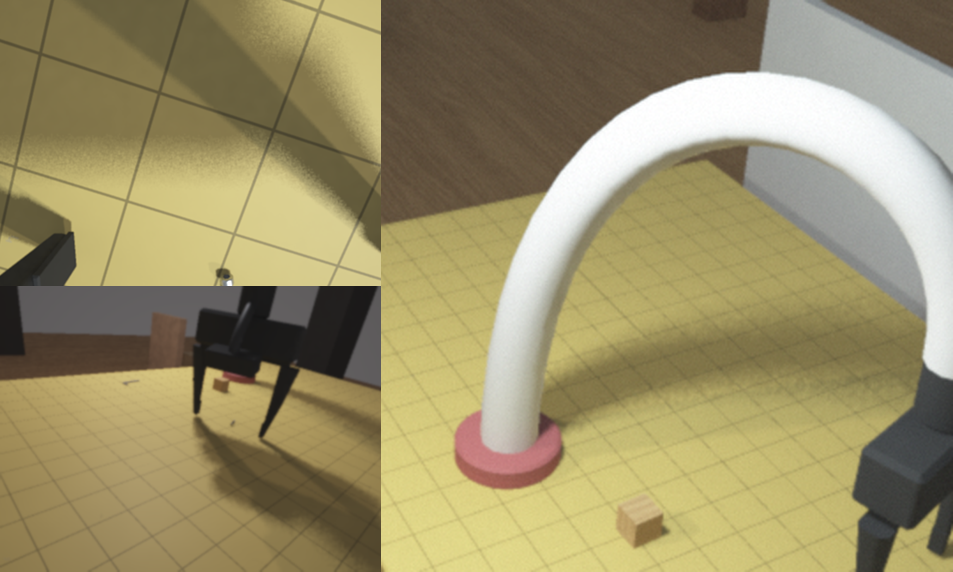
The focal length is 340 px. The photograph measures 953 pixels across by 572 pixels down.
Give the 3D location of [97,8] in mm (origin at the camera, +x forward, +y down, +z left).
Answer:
(100, -40, 28)

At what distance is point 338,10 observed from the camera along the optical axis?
0.316 ft

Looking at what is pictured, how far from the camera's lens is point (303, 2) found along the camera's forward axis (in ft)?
0.316

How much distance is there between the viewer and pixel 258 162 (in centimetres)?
10.9

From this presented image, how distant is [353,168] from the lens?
0.353 ft

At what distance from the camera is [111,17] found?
10.0cm

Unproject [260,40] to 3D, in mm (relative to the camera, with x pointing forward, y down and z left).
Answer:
(99, -31, -21)

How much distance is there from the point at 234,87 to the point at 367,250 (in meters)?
0.072

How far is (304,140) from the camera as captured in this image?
10.6 centimetres

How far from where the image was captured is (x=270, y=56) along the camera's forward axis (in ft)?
0.329

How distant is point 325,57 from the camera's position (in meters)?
0.100

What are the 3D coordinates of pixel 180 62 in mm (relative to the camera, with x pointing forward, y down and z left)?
(102, -25, 3)

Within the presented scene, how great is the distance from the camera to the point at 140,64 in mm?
103
